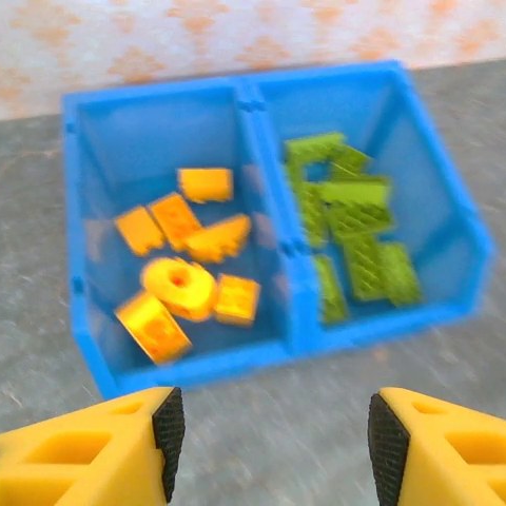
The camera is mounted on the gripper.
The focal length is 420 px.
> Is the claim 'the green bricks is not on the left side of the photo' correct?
yes
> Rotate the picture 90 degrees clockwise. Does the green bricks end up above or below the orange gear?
below
